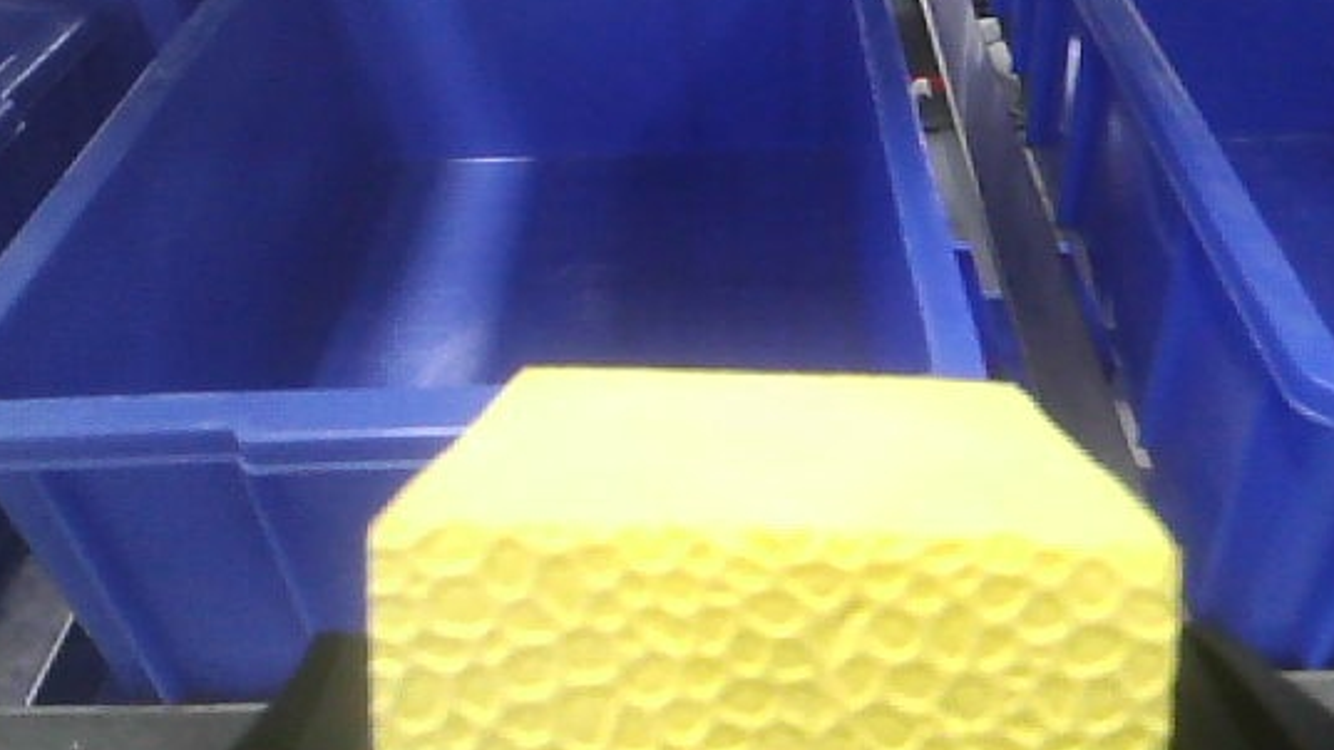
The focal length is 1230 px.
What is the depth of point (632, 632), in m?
0.080
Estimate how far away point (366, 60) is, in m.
0.794
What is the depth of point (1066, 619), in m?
0.081
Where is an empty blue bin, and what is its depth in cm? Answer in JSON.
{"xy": [542, 244], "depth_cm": 76.1}
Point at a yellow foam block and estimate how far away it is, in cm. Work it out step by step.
Pixel: (771, 679)
Edges: (368, 691), (1173, 691)
Span in pixels = 1173 - 368 = 805 px
Real span: about 5.4 cm
Distance from the camera = focal length * real span / span in pixels = 1230 * 5.4 / 805 = 8.3 cm
